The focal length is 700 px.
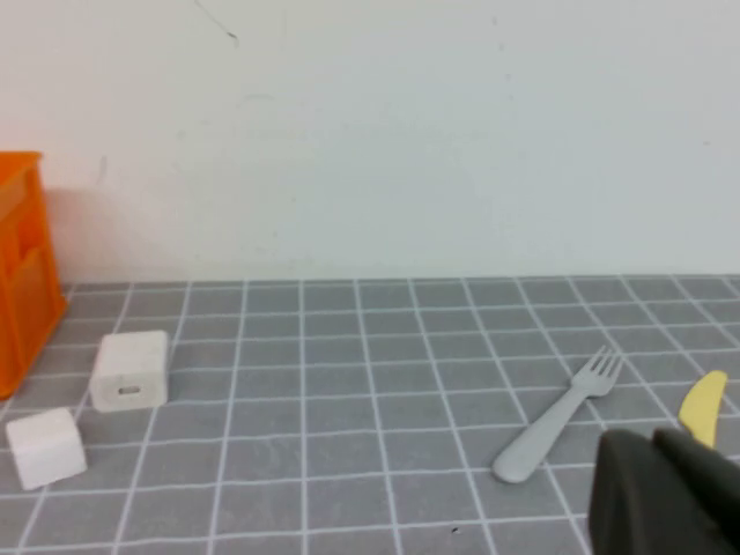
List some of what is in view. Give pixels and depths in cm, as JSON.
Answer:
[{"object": "yellow utensil", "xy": [702, 406], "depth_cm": 51.8}, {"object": "grey fork", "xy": [555, 419], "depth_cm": 48.4}]

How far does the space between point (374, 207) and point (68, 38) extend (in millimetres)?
284

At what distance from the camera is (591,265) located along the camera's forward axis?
0.705 m

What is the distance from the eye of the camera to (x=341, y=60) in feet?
1.910

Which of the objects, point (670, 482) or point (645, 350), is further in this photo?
point (645, 350)

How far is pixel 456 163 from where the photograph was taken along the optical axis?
2.091 feet

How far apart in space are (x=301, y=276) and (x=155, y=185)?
156 millimetres

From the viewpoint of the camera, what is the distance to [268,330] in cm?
58.8

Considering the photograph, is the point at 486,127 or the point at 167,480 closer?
the point at 167,480

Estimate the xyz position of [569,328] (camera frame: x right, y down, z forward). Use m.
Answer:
(0.176, 0.031, 0.611)

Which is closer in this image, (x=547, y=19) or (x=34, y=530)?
(x=34, y=530)

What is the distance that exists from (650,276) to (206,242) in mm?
441

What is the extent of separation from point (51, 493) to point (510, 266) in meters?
0.455

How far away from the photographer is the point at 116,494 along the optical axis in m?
0.411

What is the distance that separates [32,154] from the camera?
53.6cm

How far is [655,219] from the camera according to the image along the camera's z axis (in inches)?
27.08

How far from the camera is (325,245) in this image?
0.662 meters

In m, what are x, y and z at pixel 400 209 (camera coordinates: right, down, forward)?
(0.031, -0.078, 0.654)
